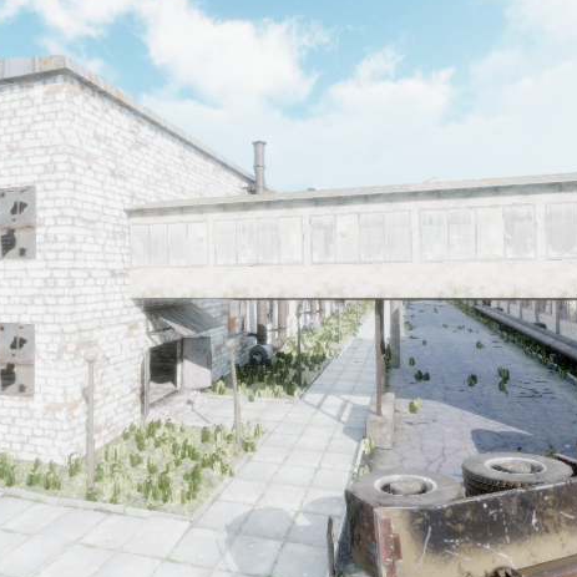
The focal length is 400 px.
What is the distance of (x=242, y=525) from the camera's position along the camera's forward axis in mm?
8698

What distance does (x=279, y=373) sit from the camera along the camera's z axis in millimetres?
21098

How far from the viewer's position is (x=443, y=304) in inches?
2487

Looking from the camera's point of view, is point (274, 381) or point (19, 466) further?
point (274, 381)

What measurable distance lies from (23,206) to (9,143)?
13924 mm

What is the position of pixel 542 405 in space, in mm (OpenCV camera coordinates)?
(9857, 4493, 15378)

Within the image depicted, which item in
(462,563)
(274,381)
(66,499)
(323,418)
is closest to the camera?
(462,563)

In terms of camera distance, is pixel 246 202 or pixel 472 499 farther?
pixel 246 202

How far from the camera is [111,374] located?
13225mm

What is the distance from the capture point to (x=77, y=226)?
38.6 feet

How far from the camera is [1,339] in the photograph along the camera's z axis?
2448cm

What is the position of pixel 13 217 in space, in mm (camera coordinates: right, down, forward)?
(-16235, -4272, 23983)

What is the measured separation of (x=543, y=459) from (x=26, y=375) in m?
22.4

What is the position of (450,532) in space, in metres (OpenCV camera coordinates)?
(1.59, 2.37, 3.99)

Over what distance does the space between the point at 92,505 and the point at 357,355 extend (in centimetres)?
1824

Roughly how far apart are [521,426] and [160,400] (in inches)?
513

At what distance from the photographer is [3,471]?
11015mm

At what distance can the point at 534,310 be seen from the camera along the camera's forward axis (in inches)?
1227

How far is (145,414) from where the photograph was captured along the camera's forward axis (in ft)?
45.8

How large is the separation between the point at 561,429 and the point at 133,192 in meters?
16.5

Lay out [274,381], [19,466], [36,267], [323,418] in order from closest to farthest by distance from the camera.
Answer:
[19,466]
[36,267]
[323,418]
[274,381]

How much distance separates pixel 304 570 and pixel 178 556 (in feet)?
7.80

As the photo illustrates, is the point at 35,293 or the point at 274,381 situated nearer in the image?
the point at 35,293
